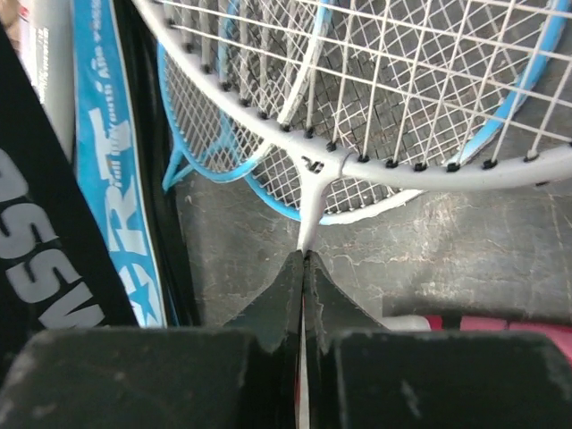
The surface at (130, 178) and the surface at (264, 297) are 36.8 cm apart.
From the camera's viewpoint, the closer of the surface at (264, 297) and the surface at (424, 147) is the surface at (264, 297).
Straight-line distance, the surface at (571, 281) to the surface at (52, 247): 33.7 cm.
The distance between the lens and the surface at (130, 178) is 42.4 cm.
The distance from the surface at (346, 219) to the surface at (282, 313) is 17.0 cm.
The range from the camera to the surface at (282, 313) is 8.6 cm.
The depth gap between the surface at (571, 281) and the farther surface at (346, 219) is 8.2 cm.
